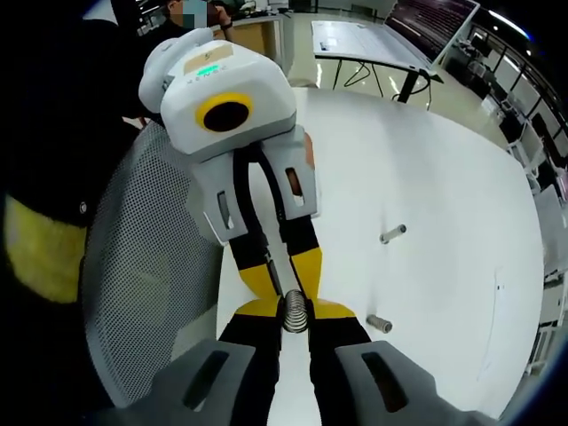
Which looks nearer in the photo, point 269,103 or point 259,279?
point 269,103

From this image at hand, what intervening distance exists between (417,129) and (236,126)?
45.1 centimetres

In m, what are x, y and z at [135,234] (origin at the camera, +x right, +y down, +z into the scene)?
(-0.185, 0.021, 0.165)

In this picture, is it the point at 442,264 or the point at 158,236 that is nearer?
the point at 158,236

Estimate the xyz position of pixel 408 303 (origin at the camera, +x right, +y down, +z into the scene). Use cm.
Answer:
(17.9, 13.4, 22.5)

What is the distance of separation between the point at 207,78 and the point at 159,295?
249mm

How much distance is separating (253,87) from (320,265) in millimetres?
112

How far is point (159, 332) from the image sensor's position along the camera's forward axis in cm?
17.3

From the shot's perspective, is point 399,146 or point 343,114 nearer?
point 399,146

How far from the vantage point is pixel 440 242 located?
0.25m

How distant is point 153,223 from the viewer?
190mm

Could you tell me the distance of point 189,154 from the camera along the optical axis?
100mm

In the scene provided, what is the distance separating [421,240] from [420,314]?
0.402 feet

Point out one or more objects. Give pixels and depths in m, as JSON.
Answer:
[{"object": "thin metal pin", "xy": [393, 233], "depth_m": 0.223}, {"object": "coiled steel spring", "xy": [296, 312], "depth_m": 0.108}]

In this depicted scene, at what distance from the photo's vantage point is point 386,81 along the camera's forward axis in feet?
5.71

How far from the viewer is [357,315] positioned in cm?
22.6

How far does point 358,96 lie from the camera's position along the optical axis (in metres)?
0.38

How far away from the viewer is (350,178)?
0.30 m
